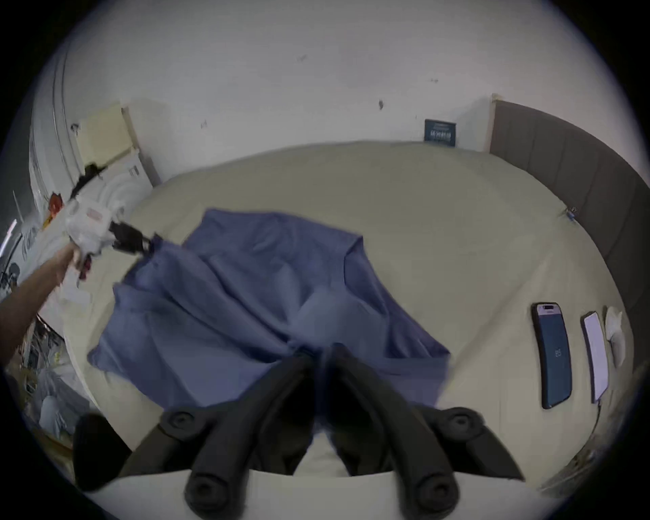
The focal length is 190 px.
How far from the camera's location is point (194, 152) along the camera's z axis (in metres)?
0.920

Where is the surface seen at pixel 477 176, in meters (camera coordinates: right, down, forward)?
(0.436, -0.239, 0.403)

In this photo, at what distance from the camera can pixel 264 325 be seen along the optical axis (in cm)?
18.8

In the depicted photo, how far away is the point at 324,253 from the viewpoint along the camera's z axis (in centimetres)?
24.5

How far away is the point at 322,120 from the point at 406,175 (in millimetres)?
628

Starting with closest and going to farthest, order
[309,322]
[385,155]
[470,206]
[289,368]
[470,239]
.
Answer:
[289,368]
[309,322]
[470,239]
[470,206]
[385,155]

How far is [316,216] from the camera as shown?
339mm

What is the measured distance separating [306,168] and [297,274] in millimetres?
435

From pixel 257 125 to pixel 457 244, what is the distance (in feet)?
3.454

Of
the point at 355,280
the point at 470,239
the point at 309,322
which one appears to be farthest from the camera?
the point at 470,239

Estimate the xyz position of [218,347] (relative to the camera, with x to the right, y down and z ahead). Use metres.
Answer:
(-0.112, 0.092, 0.169)

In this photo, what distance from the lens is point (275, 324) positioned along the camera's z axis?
0.603 ft

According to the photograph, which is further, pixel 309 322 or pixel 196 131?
pixel 196 131

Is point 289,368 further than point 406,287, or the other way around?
point 406,287

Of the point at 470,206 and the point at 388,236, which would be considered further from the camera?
the point at 470,206

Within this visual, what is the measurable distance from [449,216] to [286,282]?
0.300 m

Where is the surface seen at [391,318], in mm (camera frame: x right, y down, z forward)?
(66, 57, 178)

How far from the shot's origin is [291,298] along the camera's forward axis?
0.667ft

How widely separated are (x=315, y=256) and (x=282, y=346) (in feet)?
0.387

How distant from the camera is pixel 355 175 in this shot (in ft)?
1.483

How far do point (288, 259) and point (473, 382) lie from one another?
0.260 m

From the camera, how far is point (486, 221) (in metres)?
0.274

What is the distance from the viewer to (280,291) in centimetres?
21.2
